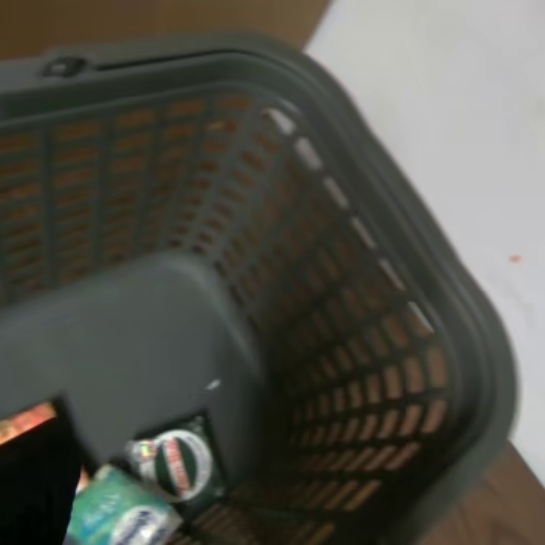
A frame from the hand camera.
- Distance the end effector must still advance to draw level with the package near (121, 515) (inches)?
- Around 6.5in
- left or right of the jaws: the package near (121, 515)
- Left
